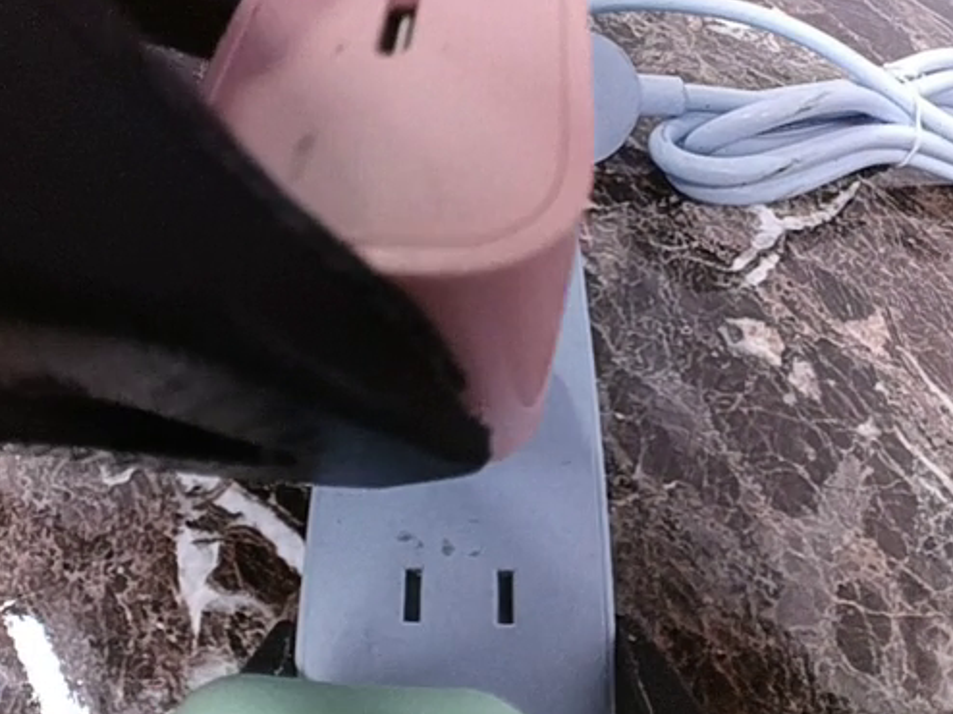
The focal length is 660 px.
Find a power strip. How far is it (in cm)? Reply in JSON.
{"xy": [460, 583], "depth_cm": 8.5}
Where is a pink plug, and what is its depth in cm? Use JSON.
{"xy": [400, 72], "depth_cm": 4.2}
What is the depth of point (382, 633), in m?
0.081
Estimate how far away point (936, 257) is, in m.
0.164
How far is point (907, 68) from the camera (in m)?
0.173
